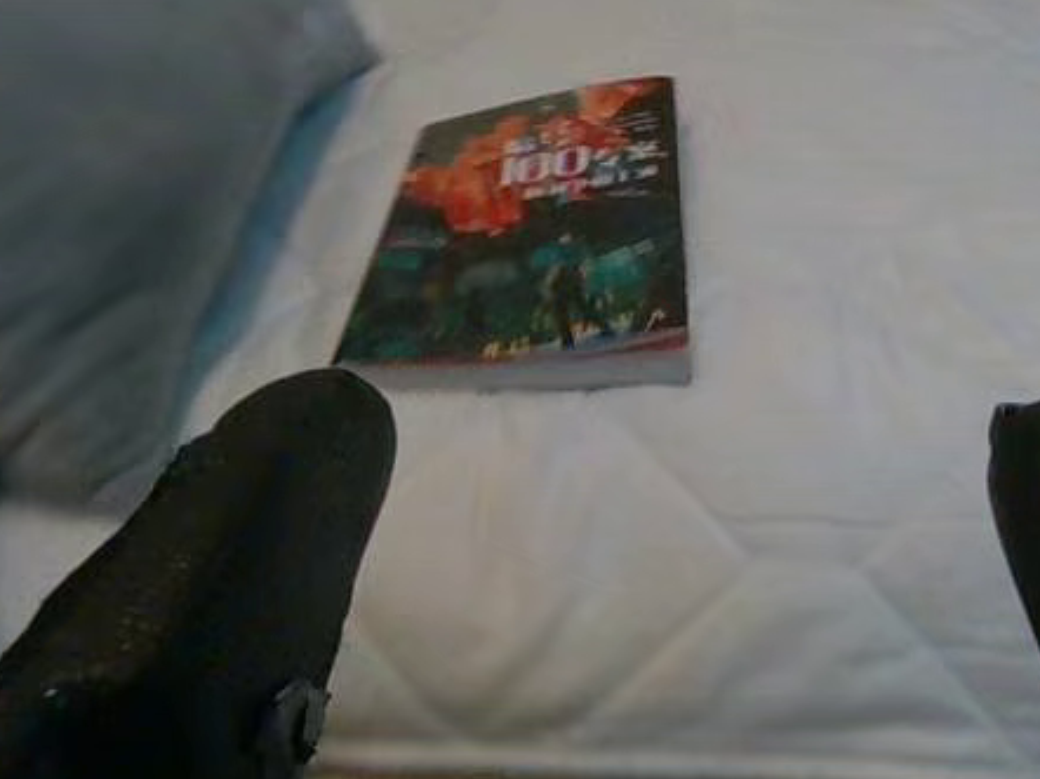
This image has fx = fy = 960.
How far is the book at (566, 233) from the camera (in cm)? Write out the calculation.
Physical size ≈ 14.5 cm
Endpoints: (380, 239), (684, 230)
Size in pixels = √((684 - 380)² + (239 - 230)²) = 304 px
Distance = focal length × physical size / size in pixels = 960 × 14.5 / 304 = 45.8 cm
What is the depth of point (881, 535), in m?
0.332
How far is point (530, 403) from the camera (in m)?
0.376
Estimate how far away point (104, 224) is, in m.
0.356
